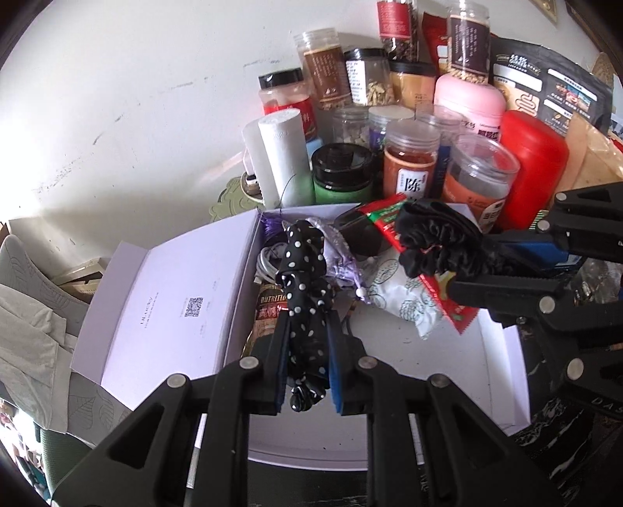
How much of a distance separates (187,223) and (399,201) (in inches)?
16.70

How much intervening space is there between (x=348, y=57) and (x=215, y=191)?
0.33 m

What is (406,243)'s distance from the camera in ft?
0.32

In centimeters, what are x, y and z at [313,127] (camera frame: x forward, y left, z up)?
(30.4, -0.8, 17.3)

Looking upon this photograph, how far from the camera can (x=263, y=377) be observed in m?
0.07

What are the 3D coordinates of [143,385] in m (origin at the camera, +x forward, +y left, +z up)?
(0.158, 0.154, -0.126)

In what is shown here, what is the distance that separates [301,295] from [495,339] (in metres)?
0.18

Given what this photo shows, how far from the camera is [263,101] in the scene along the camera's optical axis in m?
0.27

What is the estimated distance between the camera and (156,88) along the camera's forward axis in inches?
9.93

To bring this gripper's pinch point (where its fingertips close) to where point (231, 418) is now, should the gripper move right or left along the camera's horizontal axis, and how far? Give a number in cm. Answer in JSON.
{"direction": "left", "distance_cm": 2.1}

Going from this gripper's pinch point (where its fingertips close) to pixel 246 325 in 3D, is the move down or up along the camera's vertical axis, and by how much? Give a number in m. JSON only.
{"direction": "down", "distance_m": 0.025}

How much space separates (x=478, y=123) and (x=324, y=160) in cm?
21.1

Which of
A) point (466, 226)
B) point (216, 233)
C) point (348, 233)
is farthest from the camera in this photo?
point (216, 233)

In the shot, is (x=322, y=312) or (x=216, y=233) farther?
(x=216, y=233)

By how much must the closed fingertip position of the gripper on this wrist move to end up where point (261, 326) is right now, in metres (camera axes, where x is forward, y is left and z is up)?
(0.050, 0.036, -0.025)

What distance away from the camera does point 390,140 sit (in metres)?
0.22

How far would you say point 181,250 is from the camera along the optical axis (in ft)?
0.87

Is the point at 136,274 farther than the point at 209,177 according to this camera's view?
No

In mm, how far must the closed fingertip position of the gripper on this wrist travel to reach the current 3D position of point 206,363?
89

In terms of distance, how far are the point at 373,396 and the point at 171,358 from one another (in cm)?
17.6

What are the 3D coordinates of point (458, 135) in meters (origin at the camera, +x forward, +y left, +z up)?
(0.211, -0.173, 0.133)

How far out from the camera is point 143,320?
216mm

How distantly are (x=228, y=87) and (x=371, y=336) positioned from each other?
1.238 ft

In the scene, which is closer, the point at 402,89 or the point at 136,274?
the point at 402,89

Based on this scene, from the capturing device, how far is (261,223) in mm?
237

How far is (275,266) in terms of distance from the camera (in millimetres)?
216

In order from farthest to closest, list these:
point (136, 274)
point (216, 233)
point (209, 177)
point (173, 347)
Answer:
1. point (209, 177)
2. point (136, 274)
3. point (216, 233)
4. point (173, 347)
